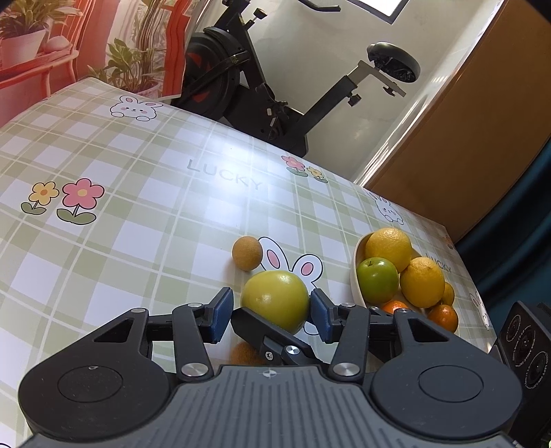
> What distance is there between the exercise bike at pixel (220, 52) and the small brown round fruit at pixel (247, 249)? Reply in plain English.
A string stretched from the exercise bike at pixel (220, 52) to the small brown round fruit at pixel (247, 249) would measure 102.4 centimetres.
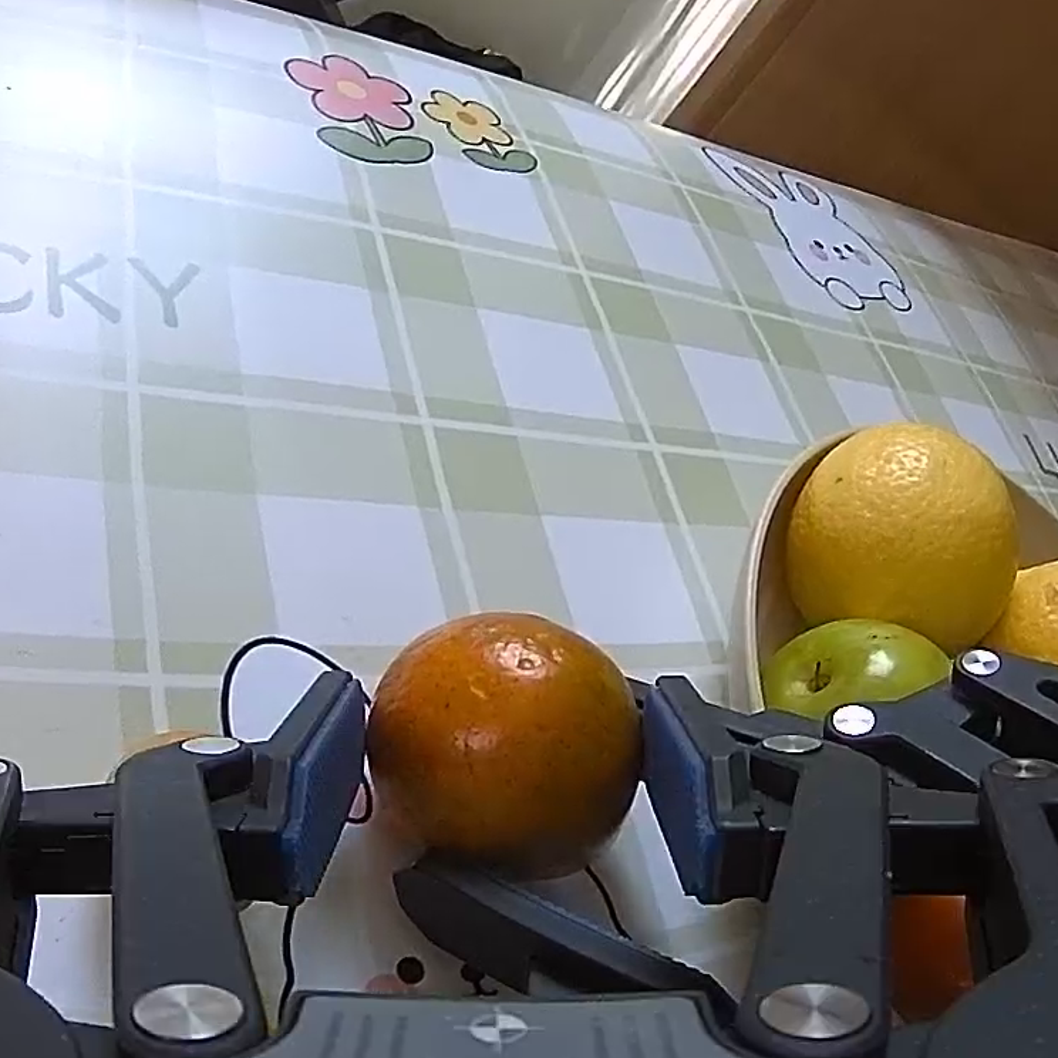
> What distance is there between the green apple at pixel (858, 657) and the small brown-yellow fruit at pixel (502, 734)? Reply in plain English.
A string stretched from the green apple at pixel (858, 657) to the small brown-yellow fruit at pixel (502, 734) would measure 8.8 centimetres.
